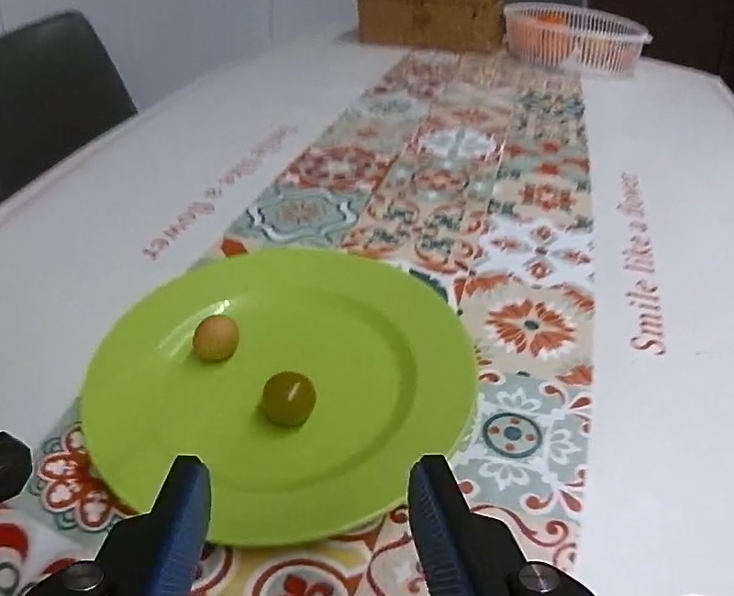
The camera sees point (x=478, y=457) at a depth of 27.9 cm.
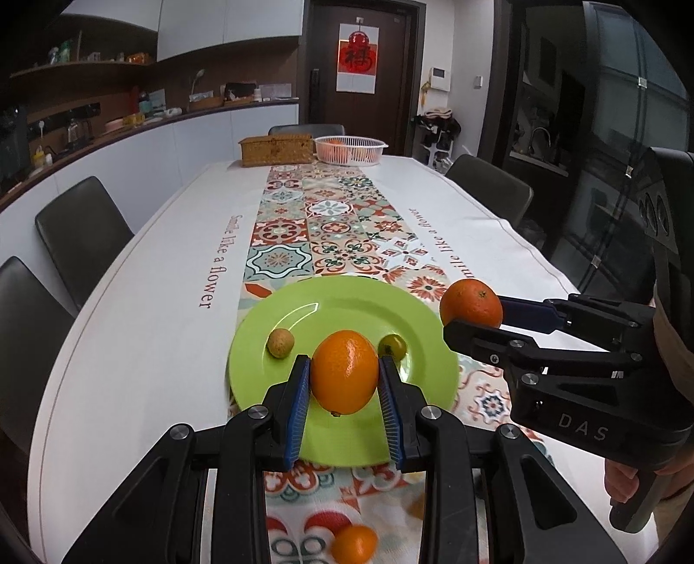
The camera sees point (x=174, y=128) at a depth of 128.8 cm.
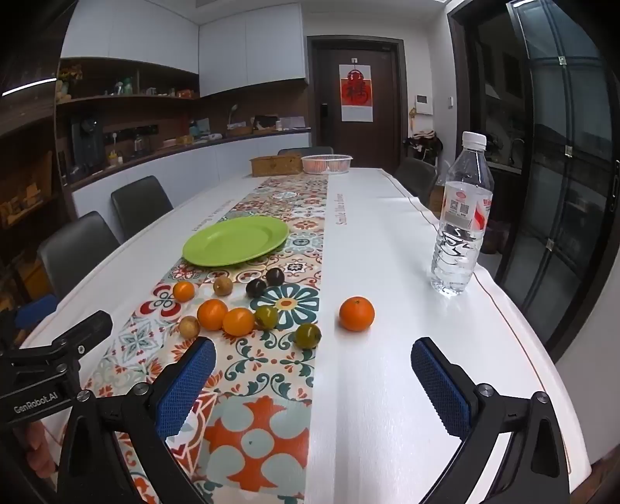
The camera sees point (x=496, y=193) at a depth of 163.6 cm.
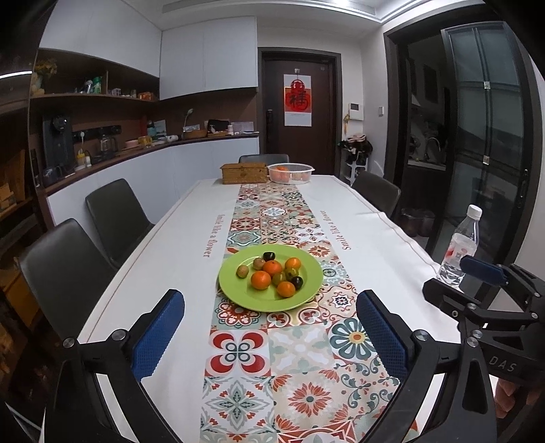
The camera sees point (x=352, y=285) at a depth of 42.1 cm.
